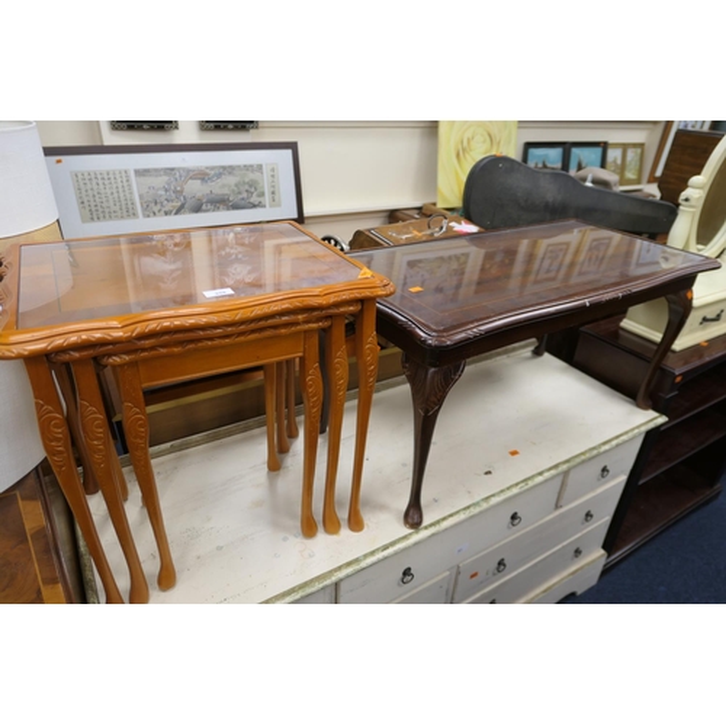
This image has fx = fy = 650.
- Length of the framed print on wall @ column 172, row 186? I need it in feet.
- 2.6 ft.
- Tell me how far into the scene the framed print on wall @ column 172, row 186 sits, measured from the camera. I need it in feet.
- 6.8 ft.
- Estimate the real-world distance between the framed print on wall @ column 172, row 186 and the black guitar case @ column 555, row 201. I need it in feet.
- 4.5 ft.
